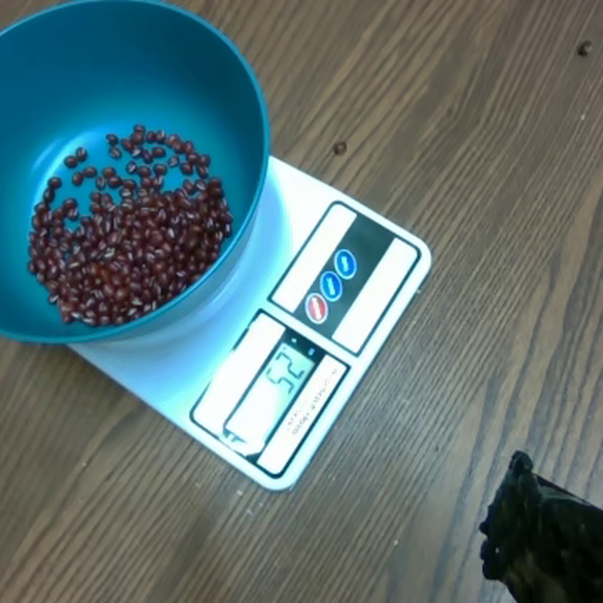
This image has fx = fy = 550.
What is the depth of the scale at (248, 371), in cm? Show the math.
Physical size ≈ 15.1 cm
Edges: (176, 425), (341, 193)
Size in pixels = √((341 - 176)² + (425 - 193)²) = 285 px
Depth = focal length · physical size / size in pixels = 550 · 15.1 / 285 = 29.1 cm
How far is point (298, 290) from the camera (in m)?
0.29
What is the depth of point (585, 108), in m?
0.31
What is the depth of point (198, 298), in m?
0.23
